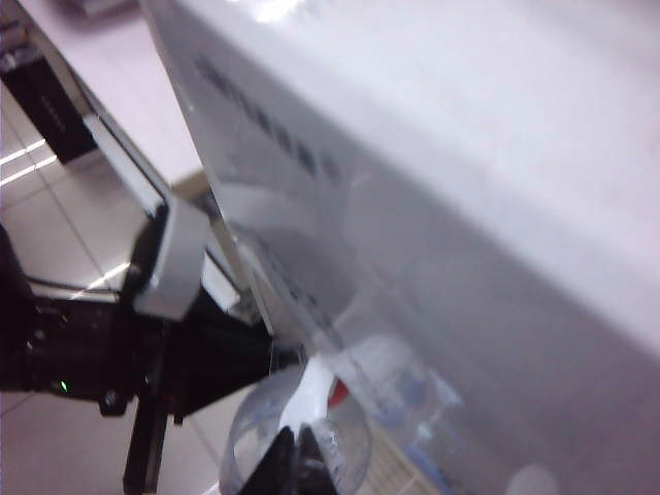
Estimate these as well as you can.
The real-world distance between point (640, 164) and point (565, 220) is approximately 1.6 cm.
Of point (565, 220) and point (526, 54), the more remote from the camera is point (526, 54).
Relative to the camera, point (454, 341) sits at a depth of 9.8 cm.
The depth of point (186, 242) is 22.5 cm.
In camera coordinates, point (640, 164) has a depth of 7.0 cm.
The distance between the camera and point (572, 206) comes out to 6.7 cm.
The 3D distance between point (465, 192) and point (186, 242) comes to 17.8 cm.
The distance between the lens and point (465, 192) is 7.3 cm.
